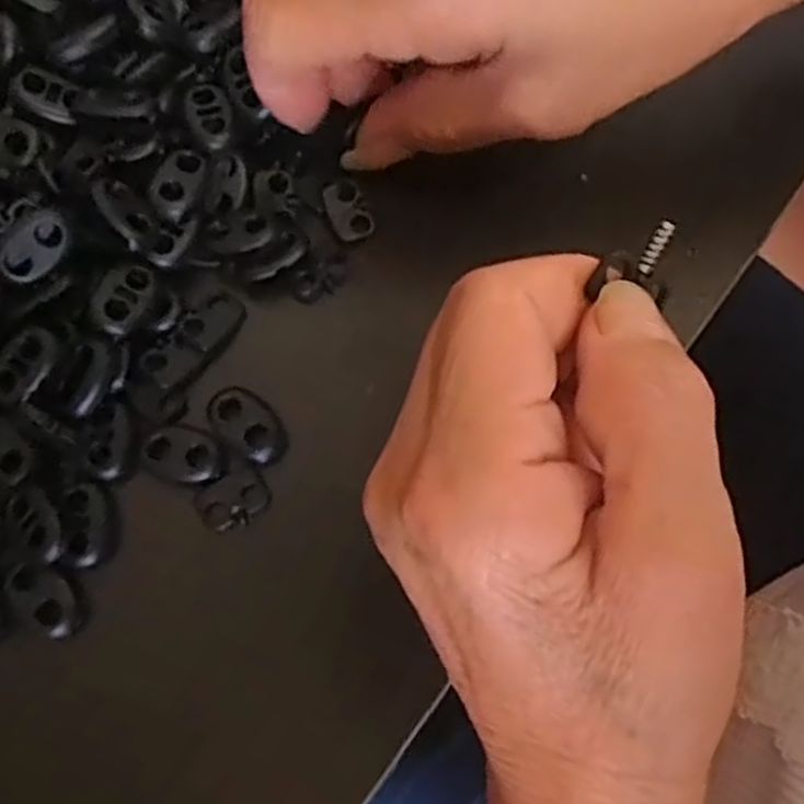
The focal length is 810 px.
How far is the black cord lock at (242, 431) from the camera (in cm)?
21.1
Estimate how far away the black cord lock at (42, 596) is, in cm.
19.9
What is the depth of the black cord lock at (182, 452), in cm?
20.9
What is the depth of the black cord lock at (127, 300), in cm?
21.1
